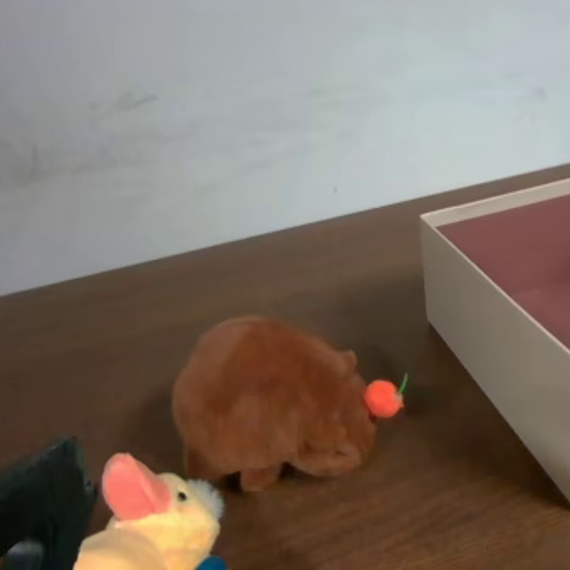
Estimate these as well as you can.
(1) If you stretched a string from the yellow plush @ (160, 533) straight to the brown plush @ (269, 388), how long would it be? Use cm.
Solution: 8.2
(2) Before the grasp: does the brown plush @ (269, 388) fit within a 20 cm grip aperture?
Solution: Yes
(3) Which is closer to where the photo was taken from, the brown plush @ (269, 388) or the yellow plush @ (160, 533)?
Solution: yellow plush
